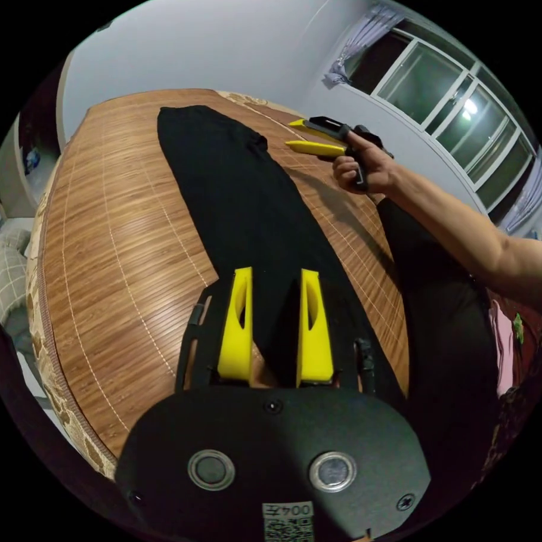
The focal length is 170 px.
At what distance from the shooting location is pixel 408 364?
10.66 inches

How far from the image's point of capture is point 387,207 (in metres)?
0.552

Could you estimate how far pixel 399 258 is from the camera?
45.2cm

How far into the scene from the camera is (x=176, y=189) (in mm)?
244

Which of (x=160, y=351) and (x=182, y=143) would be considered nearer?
(x=160, y=351)

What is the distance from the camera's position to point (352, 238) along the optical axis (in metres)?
0.378

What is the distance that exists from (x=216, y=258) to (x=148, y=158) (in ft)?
0.976

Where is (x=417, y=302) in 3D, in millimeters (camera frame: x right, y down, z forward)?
(402, 84, 351)

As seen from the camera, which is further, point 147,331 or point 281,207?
point 281,207

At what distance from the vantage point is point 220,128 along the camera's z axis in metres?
0.404

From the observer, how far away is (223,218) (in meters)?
0.248

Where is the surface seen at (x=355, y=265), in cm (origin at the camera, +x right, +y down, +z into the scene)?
(18.1, -1.4, 33.4)

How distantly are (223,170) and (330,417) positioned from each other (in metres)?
0.385

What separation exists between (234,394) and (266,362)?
0.467ft

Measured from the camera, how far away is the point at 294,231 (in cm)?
29.9

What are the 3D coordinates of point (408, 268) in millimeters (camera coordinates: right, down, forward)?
(421, -12, 414)

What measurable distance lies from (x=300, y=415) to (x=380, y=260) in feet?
1.516

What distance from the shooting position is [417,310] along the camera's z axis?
343 millimetres

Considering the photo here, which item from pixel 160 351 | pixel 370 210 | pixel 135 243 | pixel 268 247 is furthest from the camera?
pixel 370 210

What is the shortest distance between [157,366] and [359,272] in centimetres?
37.1

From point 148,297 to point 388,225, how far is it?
0.702 m

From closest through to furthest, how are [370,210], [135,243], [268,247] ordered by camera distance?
[135,243], [268,247], [370,210]

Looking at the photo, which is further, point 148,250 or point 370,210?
point 370,210
